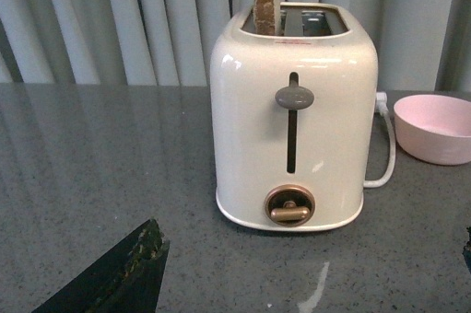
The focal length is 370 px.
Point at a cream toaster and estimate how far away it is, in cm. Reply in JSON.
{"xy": [293, 93], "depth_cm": 21.8}
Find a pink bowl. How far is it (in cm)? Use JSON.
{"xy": [455, 119], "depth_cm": 46.6}
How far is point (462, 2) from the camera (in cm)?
57.5
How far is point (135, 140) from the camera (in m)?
0.450
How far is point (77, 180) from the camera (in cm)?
37.2
